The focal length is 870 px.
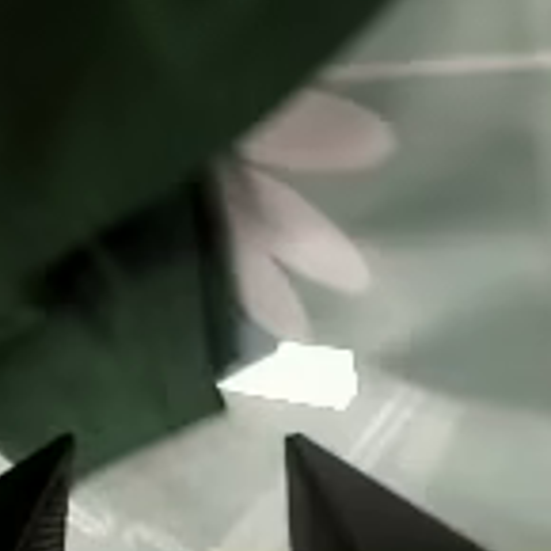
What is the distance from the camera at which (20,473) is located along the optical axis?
16.2cm

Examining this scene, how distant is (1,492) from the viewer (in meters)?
0.151

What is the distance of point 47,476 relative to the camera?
161mm

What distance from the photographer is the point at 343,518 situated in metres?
0.153

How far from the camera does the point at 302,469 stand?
17.8cm

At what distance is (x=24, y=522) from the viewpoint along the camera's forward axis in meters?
0.143

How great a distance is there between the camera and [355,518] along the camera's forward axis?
5.95 inches

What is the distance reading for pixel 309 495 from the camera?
0.571 ft

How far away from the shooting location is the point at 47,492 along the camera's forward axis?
15.9cm
